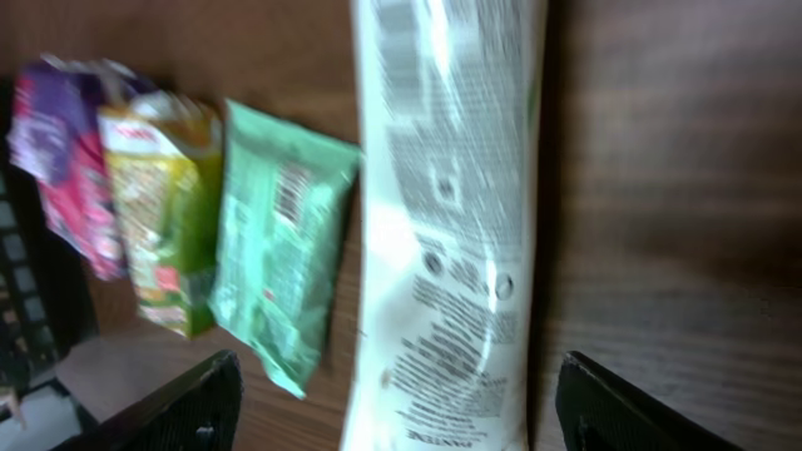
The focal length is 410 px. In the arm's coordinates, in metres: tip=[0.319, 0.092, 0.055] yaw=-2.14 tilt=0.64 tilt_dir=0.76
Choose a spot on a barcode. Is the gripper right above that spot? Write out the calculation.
Barcode: at (293, 182)
Where the gripper would land: (463, 315)
Gap right in the picture ≈ -0.089 m
Gap up in the picture ≈ 0.029 m
Picture right, in the arm's axes = (cos(yaw), sin(yaw)) = (cos(-2.14), sin(-2.14)) = (-0.539, -0.842)
Picture up, in the arm's axes = (-sin(yaw), cos(yaw)) = (0.842, -0.539)
Move = gap right × picture right + gap up × picture up = -0.089 × (-0.539, -0.842) + 0.029 × (0.842, -0.539) = (0.072, 0.059) m
New position = tip + move = (0.319, 0.092) + (0.072, 0.059) = (0.391, 0.151) m
Length of the move = √(0.072² + 0.059²) = 0.093 m
Lined up (within 0.02 m)? 0.093 ≥ 0.02, so no
